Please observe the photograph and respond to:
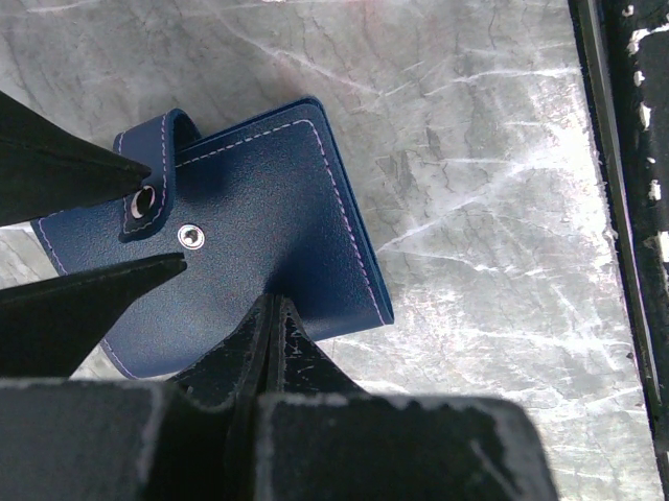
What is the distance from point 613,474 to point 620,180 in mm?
114

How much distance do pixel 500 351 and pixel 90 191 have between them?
0.140m

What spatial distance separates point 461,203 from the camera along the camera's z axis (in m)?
0.146

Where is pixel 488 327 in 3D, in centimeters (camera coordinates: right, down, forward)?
(5.3, 2.7, 16.0)

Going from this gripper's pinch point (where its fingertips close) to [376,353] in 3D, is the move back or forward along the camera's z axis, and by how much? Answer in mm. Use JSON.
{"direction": "forward", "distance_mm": 21}

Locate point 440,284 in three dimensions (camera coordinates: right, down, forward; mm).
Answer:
(35, 12, 156)

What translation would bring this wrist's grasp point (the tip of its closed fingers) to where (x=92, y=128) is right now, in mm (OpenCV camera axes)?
(-64, -60, 0)

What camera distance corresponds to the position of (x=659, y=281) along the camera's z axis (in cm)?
14.8

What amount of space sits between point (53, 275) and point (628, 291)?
20.8cm

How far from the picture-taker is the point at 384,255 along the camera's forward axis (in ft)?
0.507

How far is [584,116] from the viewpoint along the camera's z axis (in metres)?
0.133

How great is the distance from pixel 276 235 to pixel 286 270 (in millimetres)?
12

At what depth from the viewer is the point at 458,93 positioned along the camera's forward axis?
13.4 centimetres

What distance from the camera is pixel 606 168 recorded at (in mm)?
138

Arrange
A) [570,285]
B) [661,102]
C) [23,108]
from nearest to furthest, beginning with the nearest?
[23,108], [661,102], [570,285]

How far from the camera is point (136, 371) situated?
0.162 meters

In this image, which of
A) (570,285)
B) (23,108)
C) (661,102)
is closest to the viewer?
(23,108)

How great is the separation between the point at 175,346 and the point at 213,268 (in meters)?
0.036

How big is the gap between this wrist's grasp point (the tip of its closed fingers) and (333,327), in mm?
20

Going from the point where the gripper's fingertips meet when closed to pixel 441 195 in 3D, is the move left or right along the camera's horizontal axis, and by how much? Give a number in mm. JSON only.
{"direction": "right", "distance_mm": 52}

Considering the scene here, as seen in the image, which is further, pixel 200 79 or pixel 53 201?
pixel 200 79

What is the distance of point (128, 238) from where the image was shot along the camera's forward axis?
124 mm

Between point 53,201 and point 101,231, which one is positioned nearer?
point 53,201

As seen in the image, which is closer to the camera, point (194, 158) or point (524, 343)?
point (194, 158)

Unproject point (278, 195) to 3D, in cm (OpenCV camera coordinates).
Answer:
(-1.7, -1.6, 13.3)

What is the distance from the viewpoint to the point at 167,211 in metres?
0.121

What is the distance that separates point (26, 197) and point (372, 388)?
133 mm
